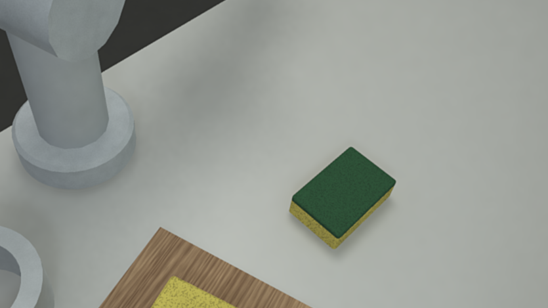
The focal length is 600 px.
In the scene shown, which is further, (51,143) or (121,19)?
(121,19)

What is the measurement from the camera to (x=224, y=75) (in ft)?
2.177

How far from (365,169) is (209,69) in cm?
21.6

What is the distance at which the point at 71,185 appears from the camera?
0.545 m

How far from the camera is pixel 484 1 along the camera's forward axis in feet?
2.618

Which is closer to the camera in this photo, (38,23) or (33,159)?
(38,23)

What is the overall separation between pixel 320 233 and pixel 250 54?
247 mm

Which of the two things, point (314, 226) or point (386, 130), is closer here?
point (314, 226)

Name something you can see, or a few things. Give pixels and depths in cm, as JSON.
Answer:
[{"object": "sponge", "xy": [341, 197], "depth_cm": 54.9}]

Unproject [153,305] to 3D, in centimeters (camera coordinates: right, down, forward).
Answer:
(-9.4, 11.9, 46.7)

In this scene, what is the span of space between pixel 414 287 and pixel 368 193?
9.3 centimetres

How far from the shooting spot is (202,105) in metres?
0.633

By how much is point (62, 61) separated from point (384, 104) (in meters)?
0.352

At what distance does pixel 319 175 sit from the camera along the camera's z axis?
56.1 centimetres

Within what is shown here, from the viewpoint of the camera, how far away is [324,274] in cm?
52.9

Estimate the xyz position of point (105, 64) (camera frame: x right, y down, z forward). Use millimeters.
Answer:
(-551, -294, 1944)

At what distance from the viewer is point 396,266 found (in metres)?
0.542

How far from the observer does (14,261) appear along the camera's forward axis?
471mm
